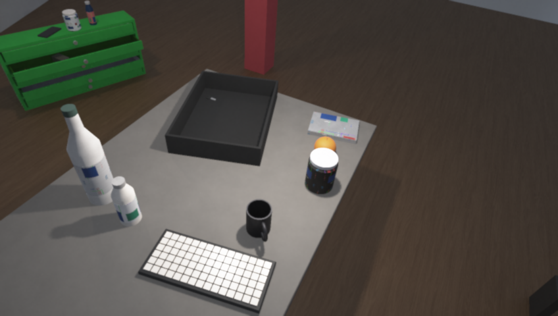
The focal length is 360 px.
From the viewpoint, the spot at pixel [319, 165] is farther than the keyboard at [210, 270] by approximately fourteen centimetres.
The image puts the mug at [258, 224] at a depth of ninety-one centimetres.
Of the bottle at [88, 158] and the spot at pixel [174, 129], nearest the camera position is the bottle at [88, 158].
